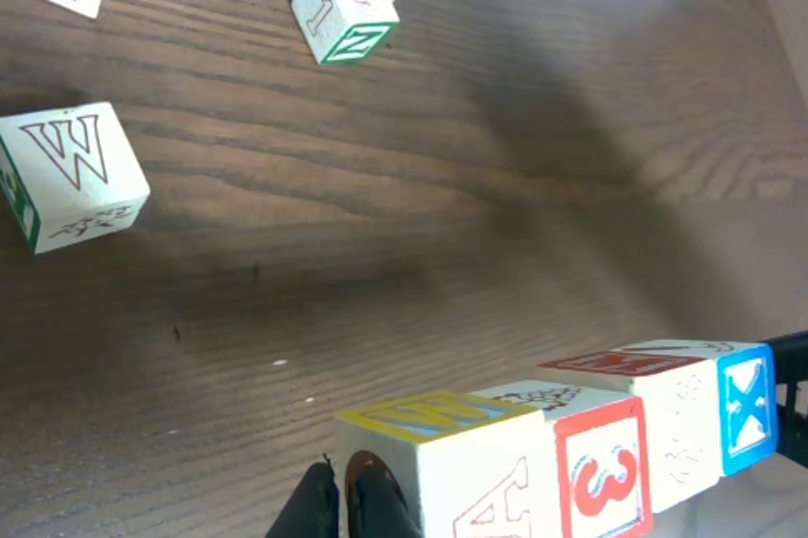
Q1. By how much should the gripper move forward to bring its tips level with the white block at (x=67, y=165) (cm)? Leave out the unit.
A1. 7.3

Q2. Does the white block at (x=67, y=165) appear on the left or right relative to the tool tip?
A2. left

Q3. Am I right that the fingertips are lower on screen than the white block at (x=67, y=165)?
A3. yes

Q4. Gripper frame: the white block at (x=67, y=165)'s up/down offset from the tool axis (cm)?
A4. up 4.2

